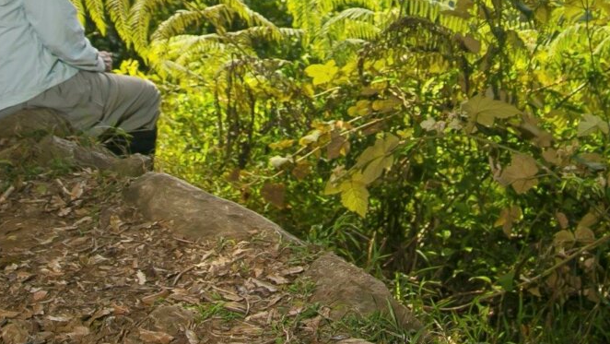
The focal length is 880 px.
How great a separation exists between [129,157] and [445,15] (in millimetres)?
1560

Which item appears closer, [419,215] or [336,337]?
[336,337]

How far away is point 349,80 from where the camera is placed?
3.71 m

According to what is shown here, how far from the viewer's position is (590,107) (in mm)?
3790

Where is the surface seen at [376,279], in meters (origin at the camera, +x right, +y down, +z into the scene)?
(0.23, 0.34, 2.80)

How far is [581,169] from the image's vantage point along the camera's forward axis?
3.00m

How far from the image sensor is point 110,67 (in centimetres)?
421

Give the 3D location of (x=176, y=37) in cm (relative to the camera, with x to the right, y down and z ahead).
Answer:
(-65, -69, 453)

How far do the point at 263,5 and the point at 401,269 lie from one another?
241 inches

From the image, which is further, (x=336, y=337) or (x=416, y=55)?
(x=416, y=55)

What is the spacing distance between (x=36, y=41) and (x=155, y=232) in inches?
47.0

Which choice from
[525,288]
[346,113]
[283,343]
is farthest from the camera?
[346,113]

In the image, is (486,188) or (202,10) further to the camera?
(202,10)

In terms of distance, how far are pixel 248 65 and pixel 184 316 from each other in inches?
65.9

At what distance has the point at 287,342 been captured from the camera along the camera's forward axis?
2.42 meters

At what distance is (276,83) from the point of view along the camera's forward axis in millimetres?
3961

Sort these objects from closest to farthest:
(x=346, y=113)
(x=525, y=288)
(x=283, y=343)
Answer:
(x=283, y=343)
(x=525, y=288)
(x=346, y=113)

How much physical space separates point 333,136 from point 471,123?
1.83ft

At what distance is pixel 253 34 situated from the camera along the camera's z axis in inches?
171

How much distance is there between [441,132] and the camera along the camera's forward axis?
2.98 metres

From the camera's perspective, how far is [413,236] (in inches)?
134

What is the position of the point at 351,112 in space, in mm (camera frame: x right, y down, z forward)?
(189, -239, 3552)

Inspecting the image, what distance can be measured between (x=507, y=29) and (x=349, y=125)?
2.38 ft
